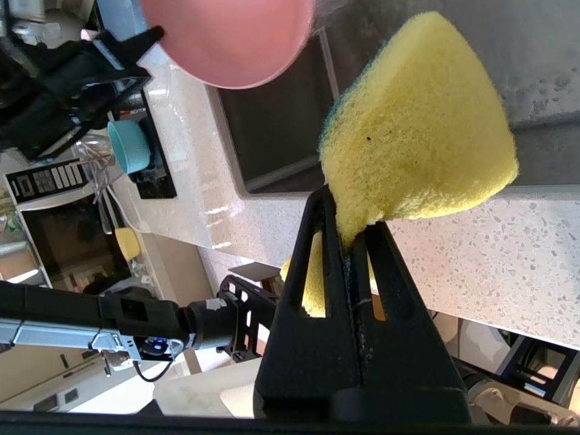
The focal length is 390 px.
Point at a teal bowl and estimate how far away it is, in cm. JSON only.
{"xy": [127, 135], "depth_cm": 81.6}
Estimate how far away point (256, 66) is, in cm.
44.3
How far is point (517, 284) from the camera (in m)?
0.261
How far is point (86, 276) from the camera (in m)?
1.454
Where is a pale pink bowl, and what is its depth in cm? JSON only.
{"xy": [235, 38], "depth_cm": 45.1}
